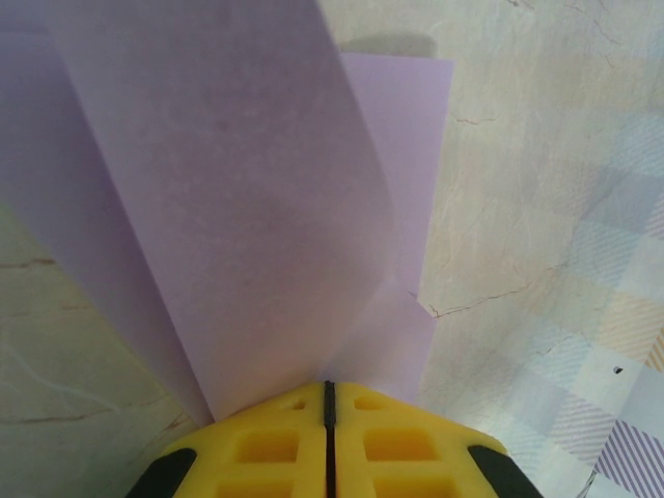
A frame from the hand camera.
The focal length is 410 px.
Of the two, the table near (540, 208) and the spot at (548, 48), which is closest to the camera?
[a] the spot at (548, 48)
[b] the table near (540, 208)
a
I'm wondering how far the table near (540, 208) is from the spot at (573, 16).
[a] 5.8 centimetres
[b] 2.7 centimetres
a
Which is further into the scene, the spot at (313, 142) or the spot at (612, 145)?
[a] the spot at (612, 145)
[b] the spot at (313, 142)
a
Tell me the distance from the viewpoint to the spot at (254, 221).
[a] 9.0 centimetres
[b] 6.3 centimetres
b
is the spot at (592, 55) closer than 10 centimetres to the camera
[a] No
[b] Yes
a
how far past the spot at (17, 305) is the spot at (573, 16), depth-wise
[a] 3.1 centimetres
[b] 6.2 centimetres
b
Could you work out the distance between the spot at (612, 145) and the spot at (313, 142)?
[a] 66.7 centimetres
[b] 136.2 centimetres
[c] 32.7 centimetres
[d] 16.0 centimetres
d
